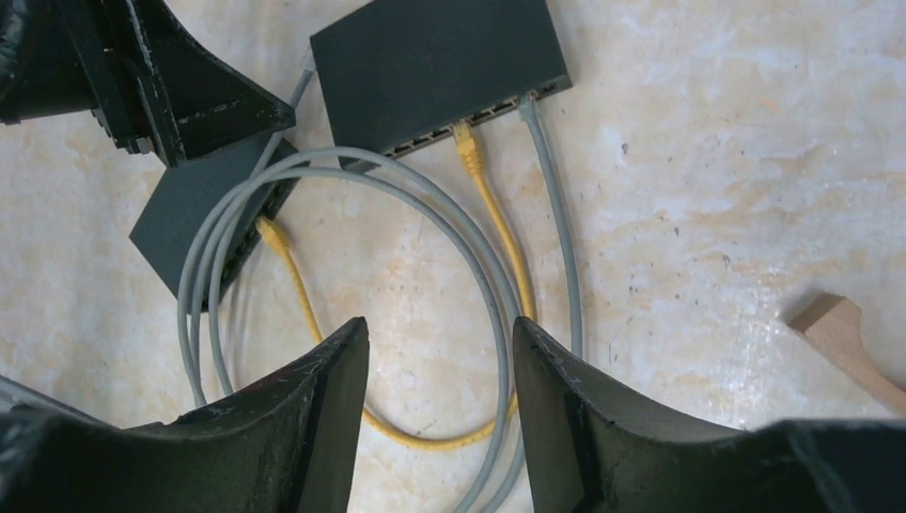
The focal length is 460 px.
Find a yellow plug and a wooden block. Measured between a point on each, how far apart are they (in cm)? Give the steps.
Yellow plug: at (467, 144), depth ~ 29.0 cm
Wooden block: at (825, 325), depth ~ 21.5 cm
Gap in the image plane ~ 19.6 cm
Depth gap = 29.0 - 21.5 = 7.5 cm
Straight-line distance = sqrt(gap in the image plane**2 + depth gap**2) = sqrt(19.6**2 + 7.5**2) = 21.0 cm
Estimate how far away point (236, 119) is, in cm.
27.2
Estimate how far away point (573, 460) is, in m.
0.08
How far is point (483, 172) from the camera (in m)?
0.30
